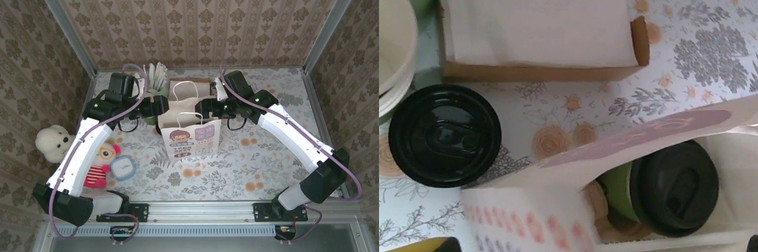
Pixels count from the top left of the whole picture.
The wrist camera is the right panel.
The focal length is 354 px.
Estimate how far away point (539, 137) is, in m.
0.38
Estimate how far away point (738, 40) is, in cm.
55.1
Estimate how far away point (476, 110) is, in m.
0.33
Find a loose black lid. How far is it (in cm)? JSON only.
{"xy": [445, 135], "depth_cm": 31.4}
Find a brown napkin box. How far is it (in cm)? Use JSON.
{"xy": [542, 73], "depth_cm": 35.2}
